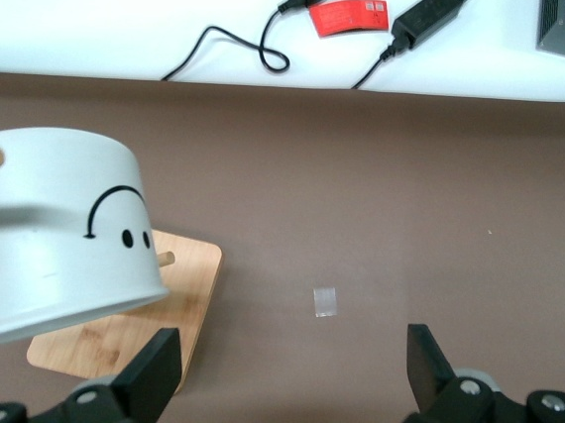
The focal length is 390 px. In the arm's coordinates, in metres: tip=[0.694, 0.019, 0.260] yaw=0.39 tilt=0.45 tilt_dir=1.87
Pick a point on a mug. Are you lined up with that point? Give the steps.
Mug: at (68, 236)
Spot straight below the gripper: (302, 334)
Offset right in the picture ≈ -0.097 m
Offset up in the picture ≈ 0.040 m
Picture right, in the arm's axes = (cos(yaw), sin(yaw)) = (cos(0.39), sin(0.39)) = (0.925, 0.380)
Picture up, in the arm's axes = (-sin(yaw), cos(yaw)) = (-0.380, 0.925)
Move = offset right × picture right + offset up × picture up = -0.097 × (0.925, 0.380) + 0.040 × (-0.380, 0.925) = (-0.105, 0.000) m
New position = tip + move = (0.694, 0.019) + (-0.105, 0.000) = (0.589, 0.019) m
Length of the move = √((-0.105)² + 0.000²) = 0.105 m
Lined up (within 0.02 m)? 0.105 ≥ 0.02, so no
